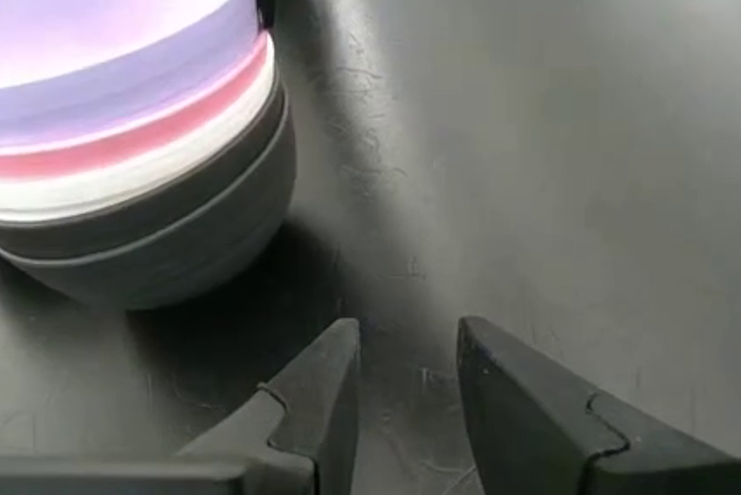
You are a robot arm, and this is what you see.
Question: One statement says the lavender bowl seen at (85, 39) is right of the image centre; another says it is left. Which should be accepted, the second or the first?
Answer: the second

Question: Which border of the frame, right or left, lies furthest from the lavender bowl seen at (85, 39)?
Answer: right

